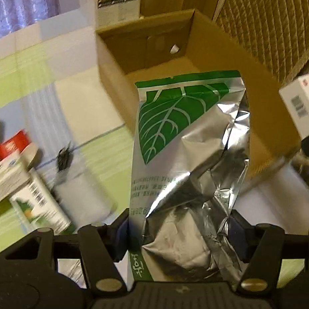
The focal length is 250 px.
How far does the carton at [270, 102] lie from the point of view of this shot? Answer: Approximately 0.379 m.
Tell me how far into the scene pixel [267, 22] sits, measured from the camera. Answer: About 0.706 m.
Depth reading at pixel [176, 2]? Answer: Roughly 0.816 m.
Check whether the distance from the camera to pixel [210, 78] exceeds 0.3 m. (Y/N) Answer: N
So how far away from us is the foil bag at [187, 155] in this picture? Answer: The foil bag at [187, 155] sits about 0.121 m away.
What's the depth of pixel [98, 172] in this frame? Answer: The depth is 0.395 m.
